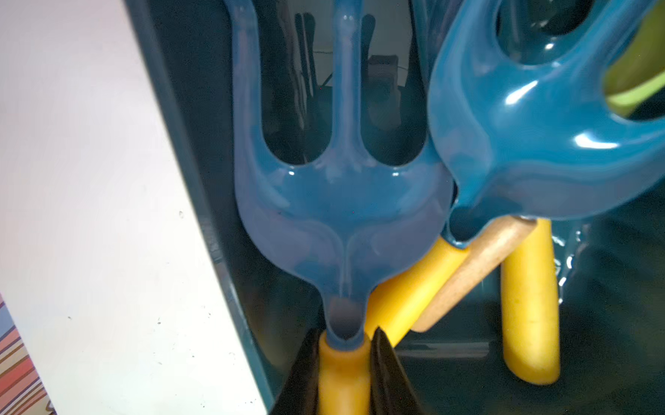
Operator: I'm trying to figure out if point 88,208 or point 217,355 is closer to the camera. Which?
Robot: Point 88,208.
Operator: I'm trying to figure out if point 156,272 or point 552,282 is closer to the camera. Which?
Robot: Point 552,282.
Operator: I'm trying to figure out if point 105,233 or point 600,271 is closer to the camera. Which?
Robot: Point 600,271.
